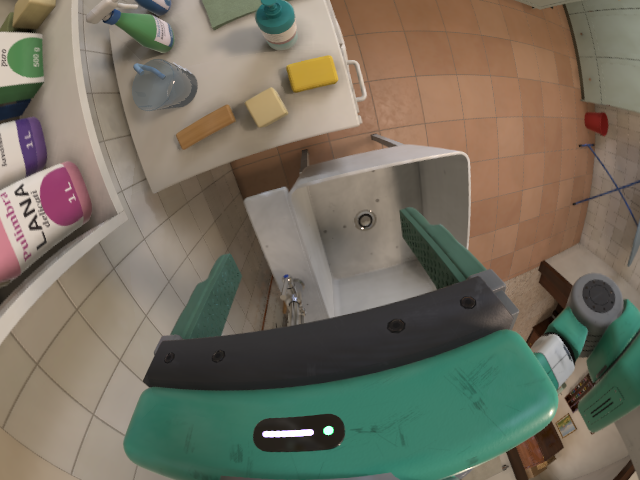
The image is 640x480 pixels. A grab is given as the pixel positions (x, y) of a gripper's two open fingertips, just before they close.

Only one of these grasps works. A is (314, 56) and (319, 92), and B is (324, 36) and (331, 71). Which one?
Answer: A

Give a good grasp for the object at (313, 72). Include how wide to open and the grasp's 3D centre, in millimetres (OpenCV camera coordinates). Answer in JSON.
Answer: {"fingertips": [[306, 58], [317, 92]], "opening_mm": 86, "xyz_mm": [-17, -355, 439]}

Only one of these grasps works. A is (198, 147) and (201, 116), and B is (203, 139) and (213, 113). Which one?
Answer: A

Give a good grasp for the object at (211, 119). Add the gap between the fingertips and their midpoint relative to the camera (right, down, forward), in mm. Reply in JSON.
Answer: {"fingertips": [[203, 114], [213, 139]], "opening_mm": 66, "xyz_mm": [-257, -260, 476]}

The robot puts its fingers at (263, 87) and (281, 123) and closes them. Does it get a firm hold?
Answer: Yes

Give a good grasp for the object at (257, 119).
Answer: [[249, 118], [285, 98]]

